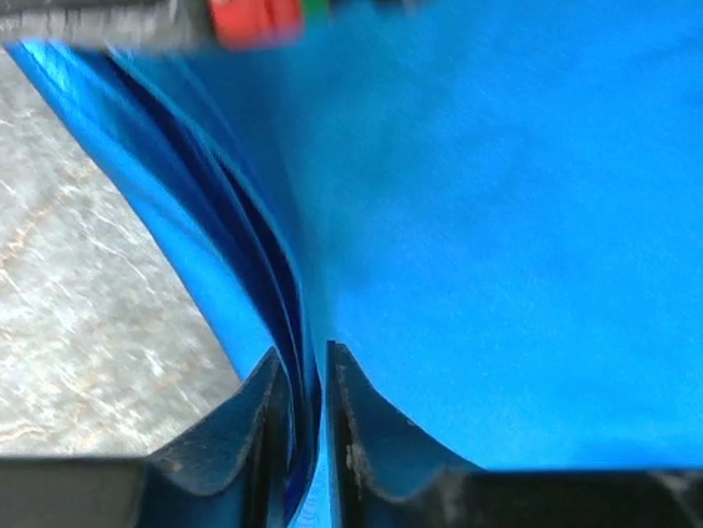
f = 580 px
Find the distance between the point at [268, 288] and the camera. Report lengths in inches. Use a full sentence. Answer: The point at [268, 288] lies at roughly 6.3 inches from the camera.
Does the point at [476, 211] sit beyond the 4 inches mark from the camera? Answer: Yes.
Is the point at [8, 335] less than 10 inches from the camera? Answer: Yes.
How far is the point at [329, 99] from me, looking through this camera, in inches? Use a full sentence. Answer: Along the camera's viewing axis, the point at [329, 99] is 5.8 inches out.
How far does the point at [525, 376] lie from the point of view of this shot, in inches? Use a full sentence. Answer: The point at [525, 376] lies at roughly 7.4 inches from the camera.
